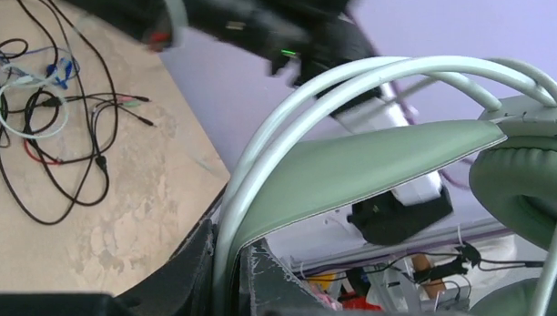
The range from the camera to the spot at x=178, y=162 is 802 millimetres.
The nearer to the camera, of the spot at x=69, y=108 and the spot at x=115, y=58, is the spot at x=69, y=108.
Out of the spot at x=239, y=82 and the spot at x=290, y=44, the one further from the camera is the spot at x=239, y=82.
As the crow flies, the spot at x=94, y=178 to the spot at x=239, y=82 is 394 millimetres.
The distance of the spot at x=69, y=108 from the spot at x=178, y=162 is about 247 millimetres.
